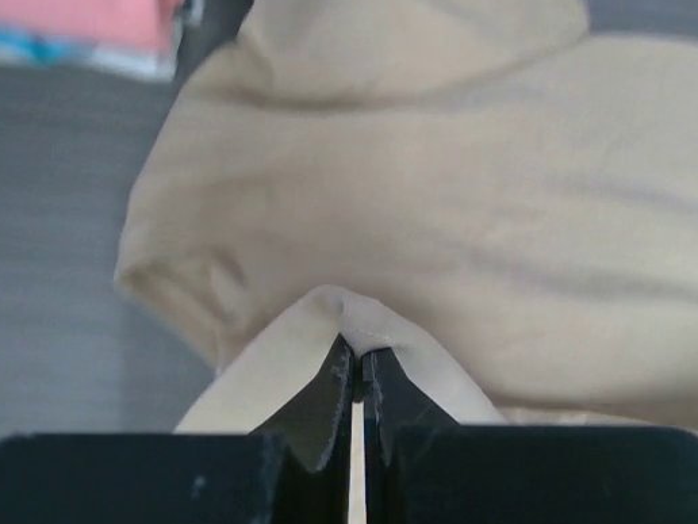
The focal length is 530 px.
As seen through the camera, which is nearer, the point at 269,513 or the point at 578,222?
the point at 269,513

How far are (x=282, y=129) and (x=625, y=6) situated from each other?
8.23 inches

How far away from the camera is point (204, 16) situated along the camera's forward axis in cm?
29.1

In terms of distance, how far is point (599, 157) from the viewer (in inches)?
12.11

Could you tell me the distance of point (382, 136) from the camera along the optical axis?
30.1 cm

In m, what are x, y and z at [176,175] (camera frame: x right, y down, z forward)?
(-0.095, -0.048, 0.299)

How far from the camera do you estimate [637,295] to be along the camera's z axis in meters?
0.32

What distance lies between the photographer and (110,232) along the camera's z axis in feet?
0.99

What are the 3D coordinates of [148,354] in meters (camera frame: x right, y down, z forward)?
(-0.116, 0.053, 0.311)

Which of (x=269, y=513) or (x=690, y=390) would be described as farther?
(x=690, y=390)

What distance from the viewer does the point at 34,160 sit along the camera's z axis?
0.30 metres

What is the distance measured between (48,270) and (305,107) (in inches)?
6.69

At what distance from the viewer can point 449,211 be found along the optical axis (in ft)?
1.01

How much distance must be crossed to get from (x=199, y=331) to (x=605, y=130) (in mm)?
265

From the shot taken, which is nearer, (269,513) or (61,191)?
(269,513)

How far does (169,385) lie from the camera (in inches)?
12.35

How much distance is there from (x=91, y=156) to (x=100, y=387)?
13.2 cm

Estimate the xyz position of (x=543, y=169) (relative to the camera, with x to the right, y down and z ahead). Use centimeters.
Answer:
(11.4, -5.4, 30.7)

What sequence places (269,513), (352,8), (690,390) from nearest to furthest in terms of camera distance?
(269,513) < (352,8) < (690,390)

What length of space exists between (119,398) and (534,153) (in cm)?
28.1

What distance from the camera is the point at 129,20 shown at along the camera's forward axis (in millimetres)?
200

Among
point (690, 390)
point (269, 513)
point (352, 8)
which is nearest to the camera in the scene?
point (269, 513)
